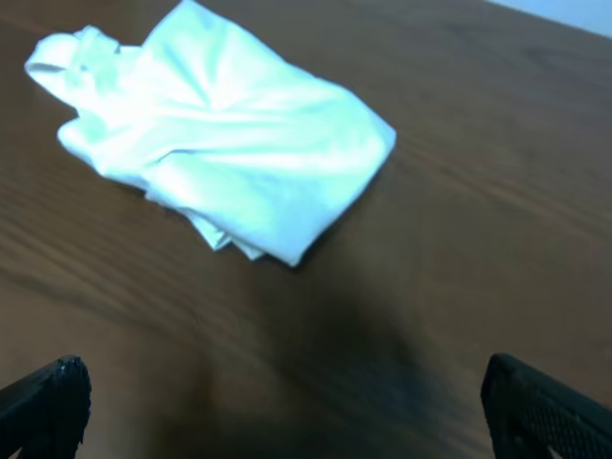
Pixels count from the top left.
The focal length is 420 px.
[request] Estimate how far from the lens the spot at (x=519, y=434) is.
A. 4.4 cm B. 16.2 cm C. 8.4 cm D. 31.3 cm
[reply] C. 8.4 cm
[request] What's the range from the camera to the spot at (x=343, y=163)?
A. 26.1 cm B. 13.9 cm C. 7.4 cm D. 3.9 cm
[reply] A. 26.1 cm
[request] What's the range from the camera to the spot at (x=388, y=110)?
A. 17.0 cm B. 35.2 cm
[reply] B. 35.2 cm
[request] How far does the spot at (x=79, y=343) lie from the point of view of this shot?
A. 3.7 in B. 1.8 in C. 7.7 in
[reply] C. 7.7 in
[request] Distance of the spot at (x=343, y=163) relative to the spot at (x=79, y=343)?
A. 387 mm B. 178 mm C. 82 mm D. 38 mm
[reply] B. 178 mm
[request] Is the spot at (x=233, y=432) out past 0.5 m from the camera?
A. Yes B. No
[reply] B. No
